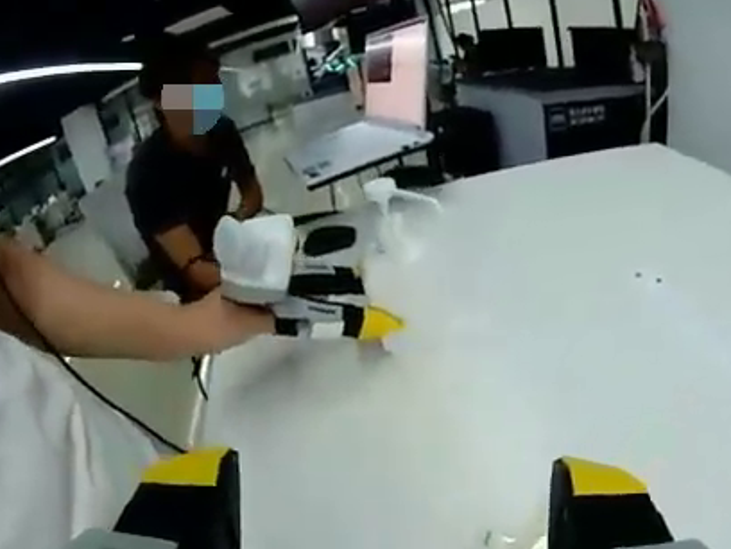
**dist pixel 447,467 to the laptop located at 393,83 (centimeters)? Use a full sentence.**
The laptop located at 393,83 lies at a distance from pixel 447,467 of about 76cm.

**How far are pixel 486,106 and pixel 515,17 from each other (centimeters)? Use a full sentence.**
A string stretched from pixel 486,106 to pixel 515,17 would measure 250cm.

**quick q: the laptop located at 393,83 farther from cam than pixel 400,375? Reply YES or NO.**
YES

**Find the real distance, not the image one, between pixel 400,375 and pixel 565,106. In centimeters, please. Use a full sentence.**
The actual distance between pixel 400,375 and pixel 565,106 is close to 227cm.

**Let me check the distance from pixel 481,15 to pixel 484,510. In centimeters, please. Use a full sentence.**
Measured in 3D, the distance from pixel 481,15 to pixel 484,510 is 570cm.

